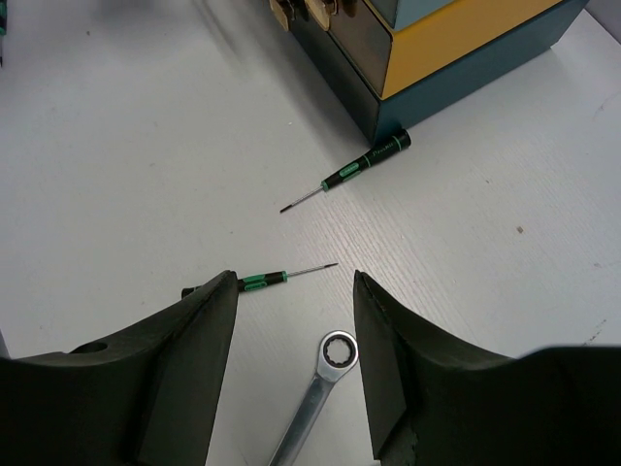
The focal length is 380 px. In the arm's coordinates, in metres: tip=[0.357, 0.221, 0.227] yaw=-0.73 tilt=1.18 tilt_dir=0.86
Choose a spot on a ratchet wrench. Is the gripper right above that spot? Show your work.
Ratchet wrench: pixel (331, 368)
Spot straight below the gripper: (313, 323)
Gap right in the picture ≈ 0.015 m
Gap up in the picture ≈ -0.040 m
Picture right, in the arm's axes = (cos(yaw), sin(yaw)) = (cos(-0.73), sin(-0.73)) = (0.745, -0.667)
Picture up, in the arm's axes = (-sin(yaw), cos(yaw)) = (0.667, 0.745)
Move = gap right × picture right + gap up × picture up = 0.015 × (0.745, -0.667) + (-0.040) × (0.667, 0.745) = (-0.016, -0.040) m
Target = tip + move = (0.357, 0.221) + (-0.016, -0.040) = (0.341, 0.181) m
Length of the move = √((-0.016)² + (-0.040)²) = 0.043 m
Lined up (within 0.02 m)? 0.043 ≥ 0.02, so no
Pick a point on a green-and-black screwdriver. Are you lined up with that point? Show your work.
Green-and-black screwdriver: pixel (255, 282)
Spot straight below the gripper: (313, 323)
Gap right in the picture ≈ -0.054 m
Gap up in the picture ≈ 0.036 m
Picture right, in the arm's axes = (cos(yaw), sin(yaw)) = (cos(-0.73), sin(-0.73)) = (0.745, -0.667)
Picture up, in the arm's axes = (-sin(yaw), cos(yaw)) = (0.667, 0.745)
Move = gap right × picture right + gap up × picture up = -0.054 × (0.745, -0.667) + 0.036 × (0.667, 0.745) = (-0.016, 0.063) m
Target = tip + move = (0.357, 0.221) + (-0.016, 0.063) = (0.341, 0.284) m
Length of the move = √((-0.016)² + 0.063²) = 0.065 m
Lined up (within 0.02 m)? 0.065 ≥ 0.02, so no
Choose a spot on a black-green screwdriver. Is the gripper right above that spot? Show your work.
Black-green screwdriver: pixel (400, 141)
Spot straight below the gripper: (313, 323)
Gap right in the picture ≈ 0.086 m
Gap up in the picture ≈ 0.175 m
Picture right, in the arm's axes = (cos(yaw), sin(yaw)) = (cos(-0.73), sin(-0.73)) = (0.745, -0.667)
Picture up, in the arm's axes = (-sin(yaw), cos(yaw)) = (0.667, 0.745)
Move = gap right × picture right + gap up × picture up = 0.086 × (0.745, -0.667) + 0.175 × (0.667, 0.745) = (0.181, 0.073) m
Target = tip + move = (0.357, 0.221) + (0.181, 0.073) = (0.538, 0.294) m
Length of the move = √(0.181² + 0.073²) = 0.195 m
Lined up (within 0.02 m)? 0.195 ≥ 0.02, so no
